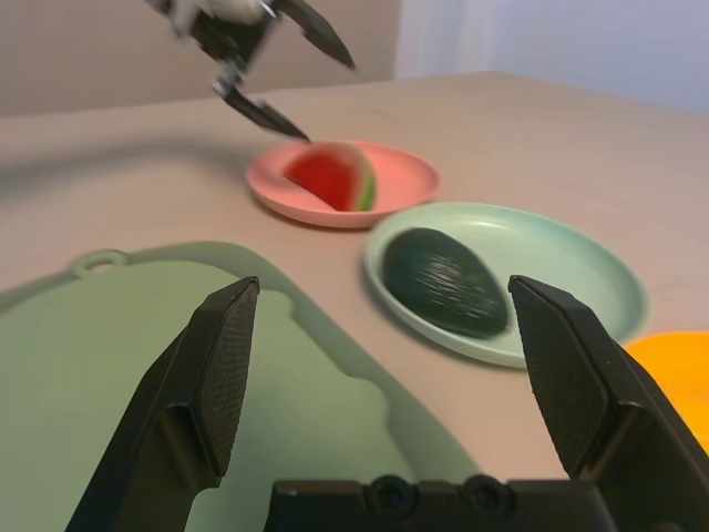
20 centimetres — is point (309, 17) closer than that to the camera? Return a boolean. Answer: false
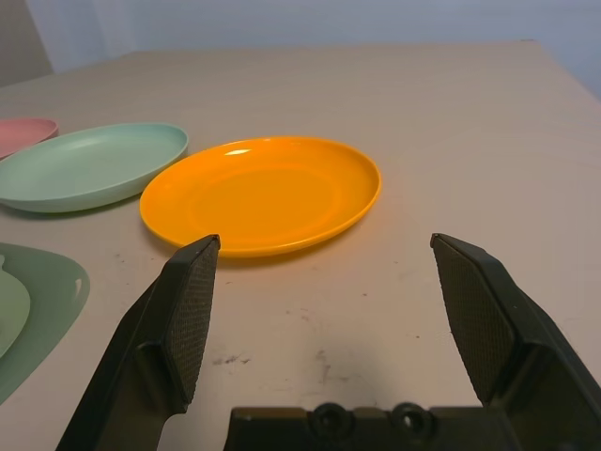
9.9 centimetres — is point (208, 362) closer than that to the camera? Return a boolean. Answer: false
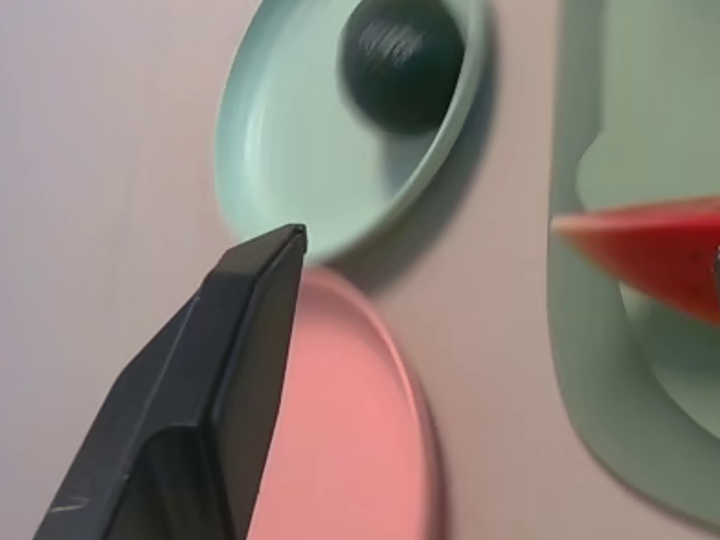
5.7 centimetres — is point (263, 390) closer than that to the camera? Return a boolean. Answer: false
